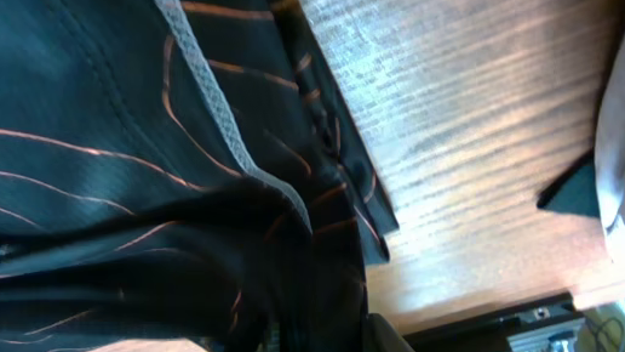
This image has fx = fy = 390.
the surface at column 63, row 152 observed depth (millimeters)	97
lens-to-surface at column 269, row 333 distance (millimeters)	83
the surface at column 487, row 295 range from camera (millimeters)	245
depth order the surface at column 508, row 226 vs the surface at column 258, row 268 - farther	surface at column 508, row 226
